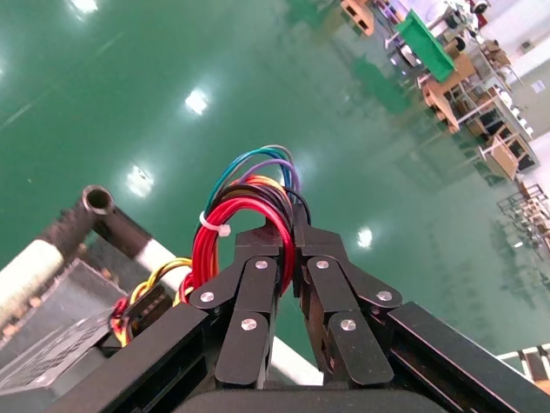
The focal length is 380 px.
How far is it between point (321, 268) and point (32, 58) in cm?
163.0

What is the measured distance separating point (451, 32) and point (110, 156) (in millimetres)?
3645

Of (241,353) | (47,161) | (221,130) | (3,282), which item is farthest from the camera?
(221,130)

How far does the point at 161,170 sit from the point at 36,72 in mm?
558

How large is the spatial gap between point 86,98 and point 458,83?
352.0 centimetres

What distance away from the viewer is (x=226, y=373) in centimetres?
7.7

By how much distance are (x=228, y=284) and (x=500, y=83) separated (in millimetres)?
4626

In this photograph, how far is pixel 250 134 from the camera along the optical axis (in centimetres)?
193.8

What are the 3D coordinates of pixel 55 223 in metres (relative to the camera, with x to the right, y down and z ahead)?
(-0.175, 0.014, 0.294)

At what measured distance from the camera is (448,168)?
337.3 cm

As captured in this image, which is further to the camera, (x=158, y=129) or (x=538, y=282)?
(x=538, y=282)

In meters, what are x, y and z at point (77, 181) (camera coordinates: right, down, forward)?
(-0.662, -0.085, 1.242)

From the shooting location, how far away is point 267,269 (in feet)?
0.375

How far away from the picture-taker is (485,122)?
3.989m

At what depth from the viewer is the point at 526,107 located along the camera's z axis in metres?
4.147

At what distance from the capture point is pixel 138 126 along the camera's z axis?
4.966 ft

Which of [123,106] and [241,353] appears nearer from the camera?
[241,353]

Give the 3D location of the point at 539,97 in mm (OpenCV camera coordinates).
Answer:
(2773, -1141, 4072)

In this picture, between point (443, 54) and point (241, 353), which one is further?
point (443, 54)

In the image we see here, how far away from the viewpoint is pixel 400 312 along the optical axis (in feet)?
0.312

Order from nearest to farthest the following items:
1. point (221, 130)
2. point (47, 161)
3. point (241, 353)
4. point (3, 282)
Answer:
point (241, 353) < point (3, 282) < point (47, 161) < point (221, 130)

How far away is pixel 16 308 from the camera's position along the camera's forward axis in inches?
9.83

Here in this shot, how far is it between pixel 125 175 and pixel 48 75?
0.468 meters
